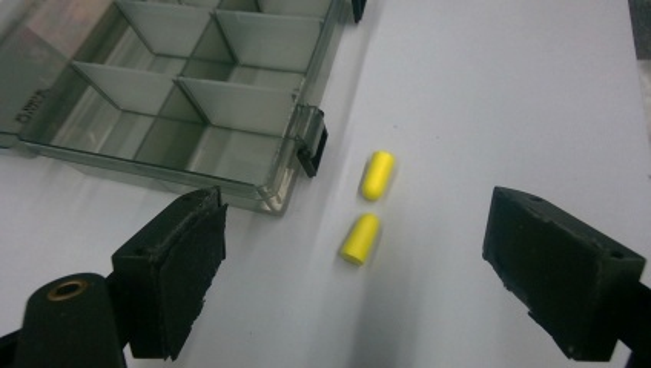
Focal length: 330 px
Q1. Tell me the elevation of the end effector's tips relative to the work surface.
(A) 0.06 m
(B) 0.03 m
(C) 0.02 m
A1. (A)

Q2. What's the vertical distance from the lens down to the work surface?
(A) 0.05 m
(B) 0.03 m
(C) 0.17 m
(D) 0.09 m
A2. (C)

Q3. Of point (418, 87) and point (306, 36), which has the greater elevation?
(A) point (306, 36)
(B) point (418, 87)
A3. (A)

